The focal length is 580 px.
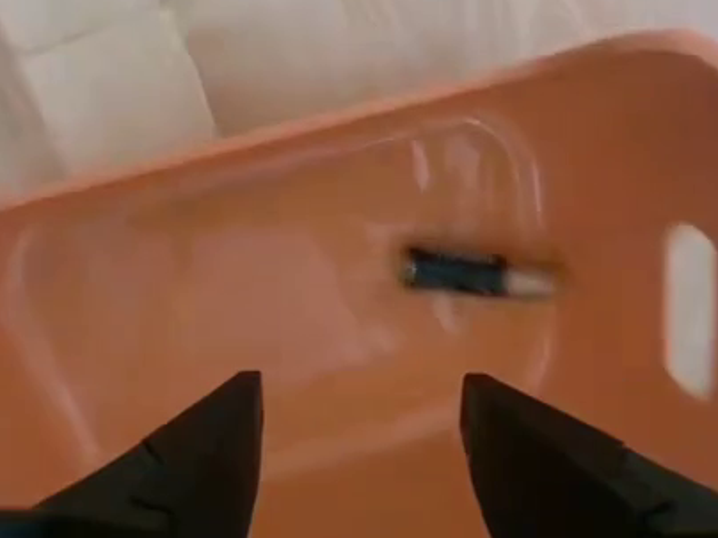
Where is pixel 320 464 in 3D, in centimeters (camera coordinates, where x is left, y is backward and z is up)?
(1.4, -20.8, -7.2)

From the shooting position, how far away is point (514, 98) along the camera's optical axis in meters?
0.17

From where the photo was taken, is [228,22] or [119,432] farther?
[119,432]

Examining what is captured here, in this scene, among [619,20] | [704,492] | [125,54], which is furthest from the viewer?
[619,20]

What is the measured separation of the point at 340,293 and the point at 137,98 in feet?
0.28

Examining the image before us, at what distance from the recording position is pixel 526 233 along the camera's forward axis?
0.630ft

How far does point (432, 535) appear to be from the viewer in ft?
0.64

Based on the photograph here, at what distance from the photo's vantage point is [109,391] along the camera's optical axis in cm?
18.4

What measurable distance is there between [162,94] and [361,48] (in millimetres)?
58

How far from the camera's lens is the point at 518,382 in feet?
0.69

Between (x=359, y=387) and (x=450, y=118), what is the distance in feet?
0.31

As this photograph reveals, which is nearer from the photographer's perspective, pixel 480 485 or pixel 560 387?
pixel 480 485

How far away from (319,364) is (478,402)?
0.339ft

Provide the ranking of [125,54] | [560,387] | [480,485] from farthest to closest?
[560,387], [125,54], [480,485]

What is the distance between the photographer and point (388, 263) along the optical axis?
0.19 metres

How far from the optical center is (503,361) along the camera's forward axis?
0.21 meters

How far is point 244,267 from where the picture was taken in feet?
0.59

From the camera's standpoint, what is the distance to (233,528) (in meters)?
0.08

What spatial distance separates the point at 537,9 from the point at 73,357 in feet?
0.58

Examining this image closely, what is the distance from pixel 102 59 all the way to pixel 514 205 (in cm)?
13.0

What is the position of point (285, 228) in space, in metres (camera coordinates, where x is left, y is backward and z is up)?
(0.023, -0.177, 0.013)

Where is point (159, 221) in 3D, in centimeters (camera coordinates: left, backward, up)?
(6.0, -16.9, 1.4)

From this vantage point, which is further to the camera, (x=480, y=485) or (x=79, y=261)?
(x=79, y=261)
